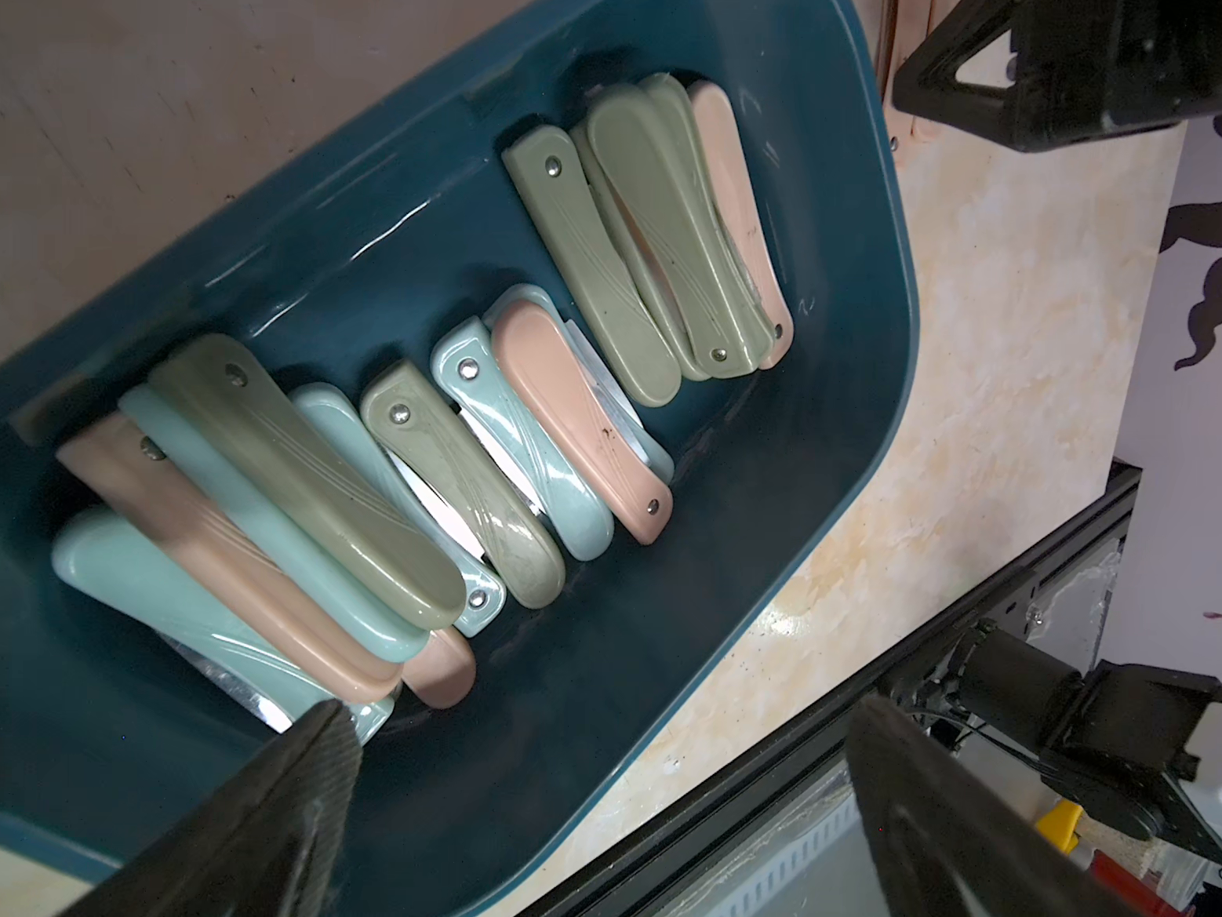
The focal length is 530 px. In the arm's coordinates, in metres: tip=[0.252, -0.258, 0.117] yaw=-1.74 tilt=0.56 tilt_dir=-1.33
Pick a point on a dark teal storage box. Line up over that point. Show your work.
Dark teal storage box: pixel (16, 704)
Where the gripper would land: (455, 545)
Offset right in the picture ≈ -0.092 m
Offset up in the picture ≈ 0.004 m
Picture right, in the arm's axes = (cos(yaw), sin(yaw)) = (cos(-1.74), sin(-1.74)) = (-0.168, -0.986)
Picture up, in the arm's axes = (-sin(yaw), cos(yaw)) = (0.986, -0.168)
Move = offset right * picture right + offset up * picture up = -0.092 * (-0.168, -0.986) + 0.004 * (0.986, -0.168) = (0.019, 0.090) m
Target = tip + move = (0.252, -0.258) + (0.019, 0.090) = (0.271, -0.168) m
Length of the move = sqrt(0.019^2 + 0.090^2) = 0.092 m
Lined up to begin with (within 0.02 m)? 0.092 >= 0.02, so no
